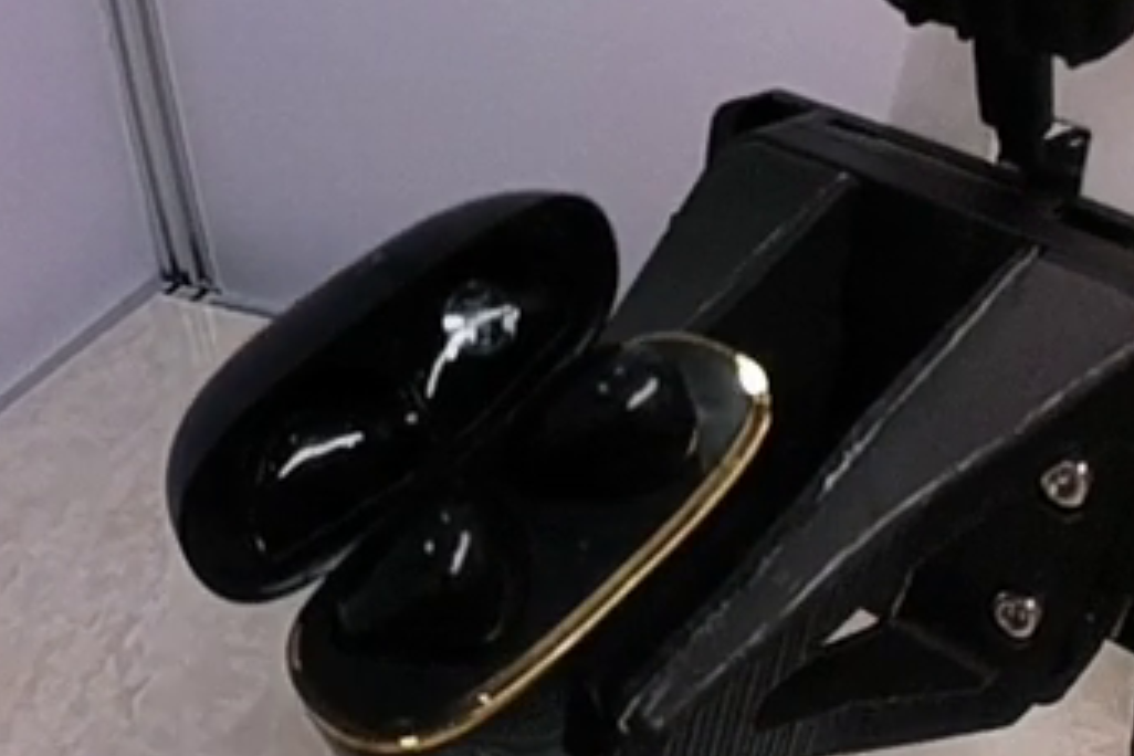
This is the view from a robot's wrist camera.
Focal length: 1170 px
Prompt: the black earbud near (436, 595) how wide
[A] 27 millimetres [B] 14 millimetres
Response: [B]

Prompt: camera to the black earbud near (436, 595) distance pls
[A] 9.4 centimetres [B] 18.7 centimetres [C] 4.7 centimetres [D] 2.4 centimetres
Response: [A]

